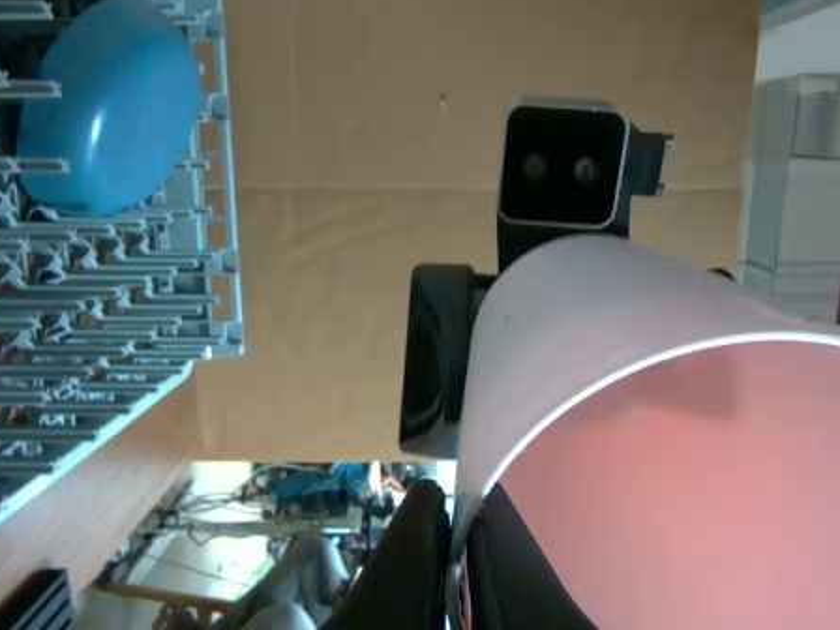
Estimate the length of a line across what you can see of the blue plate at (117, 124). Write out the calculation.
True size: about 18.5 cm
Edge pixels: (68, 212), (155, 9)
Size in pixels = sqrt((155 - 68)^2 + (212 - 9)^2) = 221 px
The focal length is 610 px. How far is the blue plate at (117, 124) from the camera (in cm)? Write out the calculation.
Depth = focal length * true size / size in pixels = 610 * 18.5 / 221 = 51.1 cm
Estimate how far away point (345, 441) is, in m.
0.905
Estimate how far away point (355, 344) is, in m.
0.873
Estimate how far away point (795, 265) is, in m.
2.944
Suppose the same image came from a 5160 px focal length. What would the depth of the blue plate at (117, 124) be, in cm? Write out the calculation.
Depth = focal length * true size / size in pixels = 5160 * 18.5 / 221 = 431.9 cm
